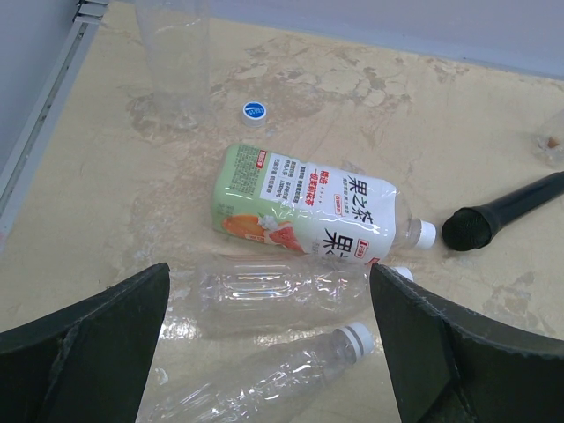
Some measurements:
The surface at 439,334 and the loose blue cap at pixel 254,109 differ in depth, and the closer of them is the surface at 439,334.
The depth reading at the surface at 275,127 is 44.1cm.
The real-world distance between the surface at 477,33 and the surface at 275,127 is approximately 39.4cm.
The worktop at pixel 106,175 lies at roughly 37.2cm from the camera.
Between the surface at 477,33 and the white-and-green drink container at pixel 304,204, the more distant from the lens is the surface at 477,33.
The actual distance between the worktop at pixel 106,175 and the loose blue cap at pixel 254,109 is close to 18.8cm.
